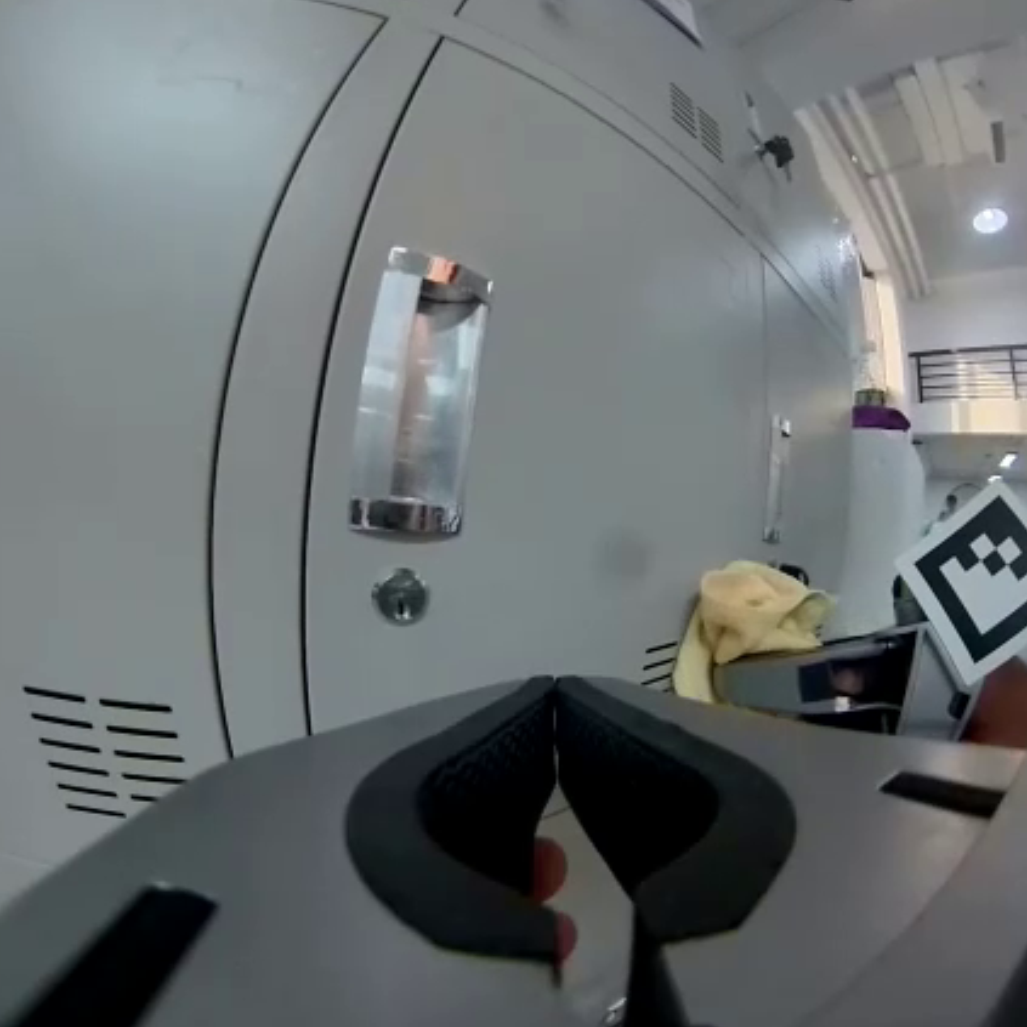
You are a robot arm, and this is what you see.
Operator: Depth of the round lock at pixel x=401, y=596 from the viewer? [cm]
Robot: Around 12.9 cm.
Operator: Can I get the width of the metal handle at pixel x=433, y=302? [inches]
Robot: Around 1.6 in across.
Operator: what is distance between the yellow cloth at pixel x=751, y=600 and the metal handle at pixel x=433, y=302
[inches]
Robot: The distance is about 8.7 in.
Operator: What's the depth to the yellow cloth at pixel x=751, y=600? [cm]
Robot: 19.4 cm.
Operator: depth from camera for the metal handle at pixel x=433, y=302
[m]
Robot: 0.127 m, roughly.
